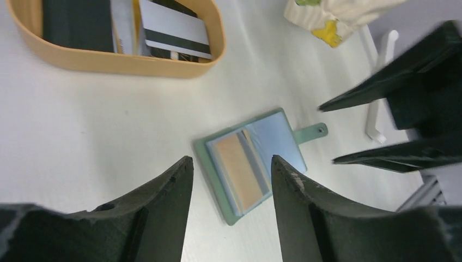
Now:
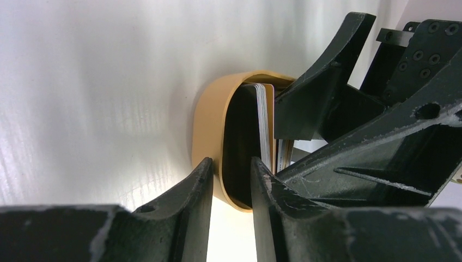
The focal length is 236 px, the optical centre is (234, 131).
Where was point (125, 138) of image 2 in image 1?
[52, 73]
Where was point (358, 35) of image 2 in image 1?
moved
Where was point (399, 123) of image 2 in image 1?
moved
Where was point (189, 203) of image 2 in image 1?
on the gripper
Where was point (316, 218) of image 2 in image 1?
on the gripper
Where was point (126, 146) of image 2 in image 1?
[53, 78]
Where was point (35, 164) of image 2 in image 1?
out of view
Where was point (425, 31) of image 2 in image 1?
moved
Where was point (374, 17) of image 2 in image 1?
moved
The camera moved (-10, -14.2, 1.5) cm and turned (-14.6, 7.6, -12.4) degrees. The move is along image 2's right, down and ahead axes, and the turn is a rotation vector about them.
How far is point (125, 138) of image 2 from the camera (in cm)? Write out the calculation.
Match in image 1: (52, 73)
Lens distortion: small
Corrected for the turn = (52, 73) rotated by (14.6, -7.6, 12.4) degrees = (-6, -64)
Parallax in y = -64 - 138 = -202 px
Pixels from centre = -64 - 131 = -195 px
Depth = (focal length · move down - pixels from centre · move ahead) / parallax = (236 · (-14.2) - (-195) · 1.5) / (-202) = (-3351.2 - (-292.5)) / (-202) = -3058.7 / (-202) = 15.1 cm
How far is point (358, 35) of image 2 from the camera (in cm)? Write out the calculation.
Match in image 1: it moved, so can't triangulate
Depth by eye ≈ 16.2 cm
